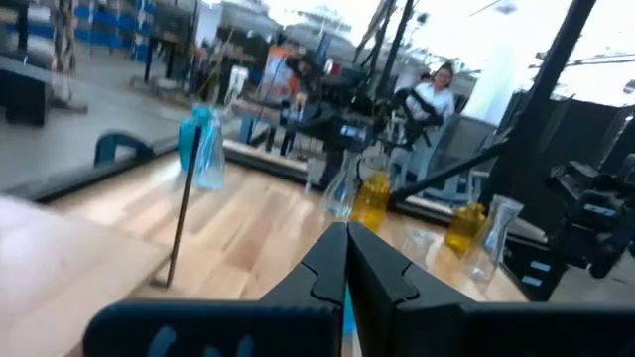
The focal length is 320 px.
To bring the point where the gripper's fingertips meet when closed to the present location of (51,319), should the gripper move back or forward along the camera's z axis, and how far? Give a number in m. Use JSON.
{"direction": "forward", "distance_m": 0.110}

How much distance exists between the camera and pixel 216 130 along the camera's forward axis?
2.016 ft

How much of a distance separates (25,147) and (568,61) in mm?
3304

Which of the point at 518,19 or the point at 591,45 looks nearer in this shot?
the point at 591,45

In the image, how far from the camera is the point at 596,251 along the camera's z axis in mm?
737

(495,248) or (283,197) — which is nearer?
(495,248)

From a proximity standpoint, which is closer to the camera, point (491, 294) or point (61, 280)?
point (61, 280)

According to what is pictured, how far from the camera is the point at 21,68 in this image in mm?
2756

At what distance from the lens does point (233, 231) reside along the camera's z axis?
19.12 inches

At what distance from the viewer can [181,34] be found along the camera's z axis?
4.805 meters

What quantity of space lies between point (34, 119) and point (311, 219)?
3.504m

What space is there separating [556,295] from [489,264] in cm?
39.4

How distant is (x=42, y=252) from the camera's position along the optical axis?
27.3 cm

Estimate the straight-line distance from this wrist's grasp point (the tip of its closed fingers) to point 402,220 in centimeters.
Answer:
65.1

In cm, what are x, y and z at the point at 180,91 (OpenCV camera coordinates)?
(-216.6, -139.2, 496.5)

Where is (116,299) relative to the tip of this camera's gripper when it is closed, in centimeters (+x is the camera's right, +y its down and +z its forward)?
(-17.1, 7.5, 14.2)

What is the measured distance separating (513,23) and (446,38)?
0.848 meters

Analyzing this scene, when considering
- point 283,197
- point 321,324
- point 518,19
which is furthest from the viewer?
point 518,19

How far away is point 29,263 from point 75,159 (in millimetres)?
2822

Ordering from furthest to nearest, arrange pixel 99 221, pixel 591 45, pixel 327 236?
pixel 591 45 → pixel 99 221 → pixel 327 236

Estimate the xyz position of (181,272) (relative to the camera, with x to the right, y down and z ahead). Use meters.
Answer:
(-0.160, 0.105, 0.368)

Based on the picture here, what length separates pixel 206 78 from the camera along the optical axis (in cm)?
478.9

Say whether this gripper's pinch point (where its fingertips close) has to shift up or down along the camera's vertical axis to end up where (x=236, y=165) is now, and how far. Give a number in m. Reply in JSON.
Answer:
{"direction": "up", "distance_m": 0.058}

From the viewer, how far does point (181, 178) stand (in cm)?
60.9

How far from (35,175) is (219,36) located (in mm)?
3234

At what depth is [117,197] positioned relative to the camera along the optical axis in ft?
1.571

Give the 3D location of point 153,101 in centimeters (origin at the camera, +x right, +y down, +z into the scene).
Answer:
(-258.1, -123.8, 495.7)
